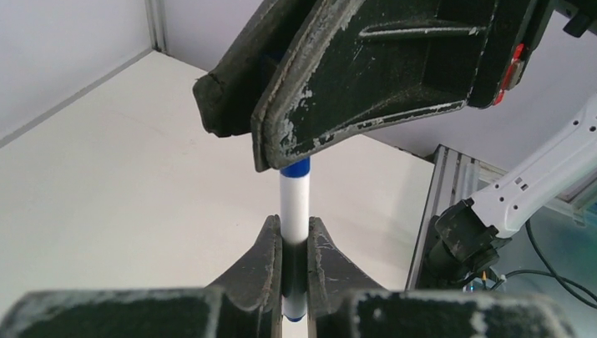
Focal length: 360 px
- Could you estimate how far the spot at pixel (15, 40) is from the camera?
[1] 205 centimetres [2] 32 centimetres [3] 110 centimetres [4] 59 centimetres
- 4
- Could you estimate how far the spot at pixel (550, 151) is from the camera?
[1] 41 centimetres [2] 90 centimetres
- 1
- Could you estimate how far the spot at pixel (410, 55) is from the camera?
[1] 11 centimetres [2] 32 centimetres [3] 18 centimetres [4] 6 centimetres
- 1
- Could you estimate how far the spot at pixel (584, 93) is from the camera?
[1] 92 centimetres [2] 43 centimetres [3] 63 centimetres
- 3
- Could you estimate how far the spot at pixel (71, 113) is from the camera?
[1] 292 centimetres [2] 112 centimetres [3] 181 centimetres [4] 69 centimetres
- 4
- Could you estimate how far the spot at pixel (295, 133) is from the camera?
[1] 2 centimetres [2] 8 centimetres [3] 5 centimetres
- 2
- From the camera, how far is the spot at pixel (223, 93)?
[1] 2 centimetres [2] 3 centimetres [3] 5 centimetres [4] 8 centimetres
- 4
